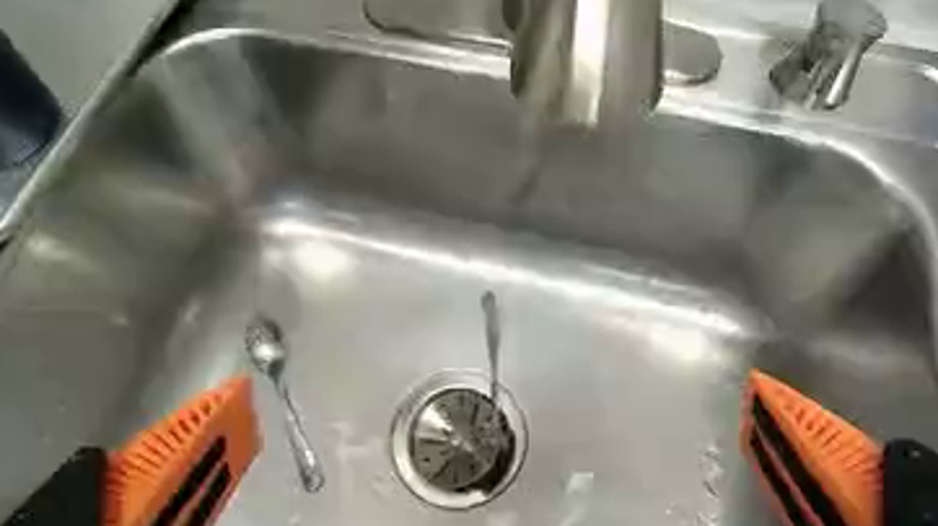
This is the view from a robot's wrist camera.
Question: If the fingers spread to 20 centimeters, is the drain narrow enough for them? Return JSON.
Answer: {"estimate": true}

Question: I need the drain at the faucet. Do I move it left or right in the picture? Return JSON.
Answer: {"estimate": "right"}

Question: Determine whether the faucet is down or up from the drain in the image. Return JSON.
Answer: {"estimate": "up"}

